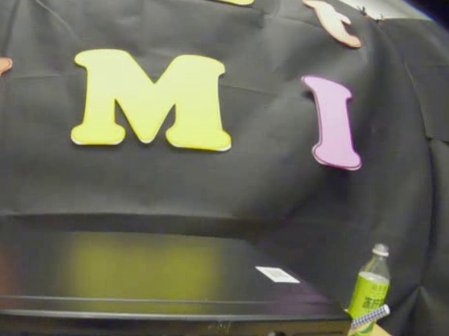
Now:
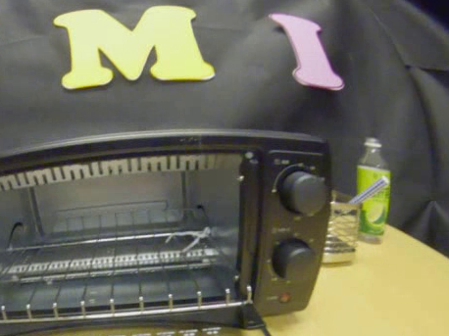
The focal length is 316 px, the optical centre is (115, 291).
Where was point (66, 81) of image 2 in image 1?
[75, 135]
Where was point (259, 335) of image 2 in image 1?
out of view
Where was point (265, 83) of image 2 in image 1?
[281, 160]
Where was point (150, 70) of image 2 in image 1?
[165, 133]
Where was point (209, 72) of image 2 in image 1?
[226, 142]
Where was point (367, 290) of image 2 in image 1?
out of view
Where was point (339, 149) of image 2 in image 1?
[341, 233]
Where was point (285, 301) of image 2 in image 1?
out of view
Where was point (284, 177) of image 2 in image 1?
out of view
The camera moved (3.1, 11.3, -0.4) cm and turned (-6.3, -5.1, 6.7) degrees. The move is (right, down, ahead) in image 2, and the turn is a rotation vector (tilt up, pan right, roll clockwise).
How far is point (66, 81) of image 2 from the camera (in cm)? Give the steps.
Match in image 1: (75, 135)
Lens distortion: too large to triangulate
Depth by eye ~ 54.8 cm
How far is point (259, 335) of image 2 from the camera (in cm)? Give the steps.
Match in image 1: out of view, so can't triangulate
Depth by eye ~ 26.1 cm
